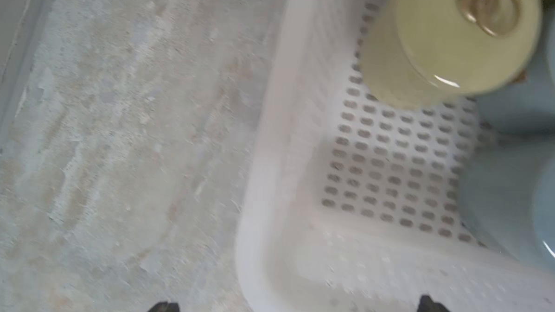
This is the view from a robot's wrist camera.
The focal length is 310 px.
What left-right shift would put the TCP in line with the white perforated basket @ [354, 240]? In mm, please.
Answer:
41 millimetres right
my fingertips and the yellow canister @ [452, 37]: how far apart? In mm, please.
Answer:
Roughly 139 millimetres
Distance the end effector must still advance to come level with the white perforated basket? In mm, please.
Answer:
Roughly 119 millimetres
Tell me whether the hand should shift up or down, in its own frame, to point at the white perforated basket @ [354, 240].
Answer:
Down
